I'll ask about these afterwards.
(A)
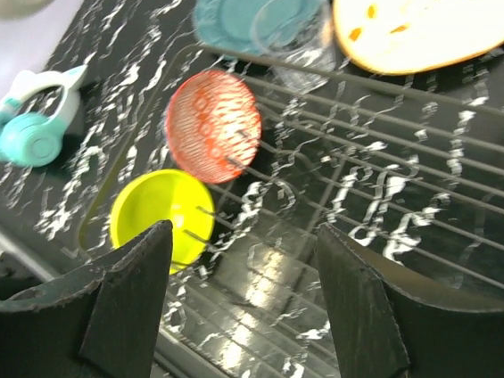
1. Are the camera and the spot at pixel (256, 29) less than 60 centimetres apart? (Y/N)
Y
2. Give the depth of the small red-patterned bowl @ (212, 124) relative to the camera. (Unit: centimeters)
41.6 centimetres
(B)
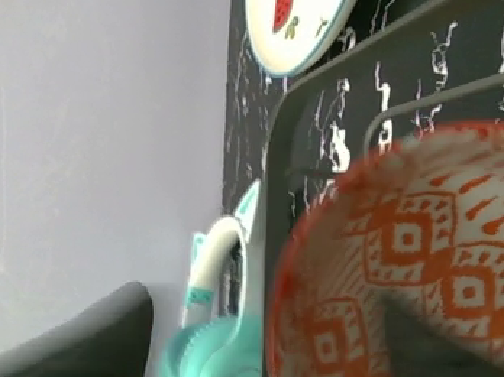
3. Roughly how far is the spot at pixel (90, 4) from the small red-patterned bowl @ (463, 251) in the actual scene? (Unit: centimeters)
50.5 centimetres
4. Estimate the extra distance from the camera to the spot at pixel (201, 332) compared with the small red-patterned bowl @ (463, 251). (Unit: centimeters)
24.1 centimetres
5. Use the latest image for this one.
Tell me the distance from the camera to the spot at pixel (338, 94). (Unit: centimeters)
39.2 centimetres
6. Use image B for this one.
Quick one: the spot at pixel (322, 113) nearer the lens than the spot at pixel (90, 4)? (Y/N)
Y
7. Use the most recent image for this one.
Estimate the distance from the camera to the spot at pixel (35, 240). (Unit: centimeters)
55.9 centimetres
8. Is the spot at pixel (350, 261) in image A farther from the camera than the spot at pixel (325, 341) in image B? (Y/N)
N
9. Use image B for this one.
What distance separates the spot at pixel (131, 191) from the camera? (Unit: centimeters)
59.4 centimetres
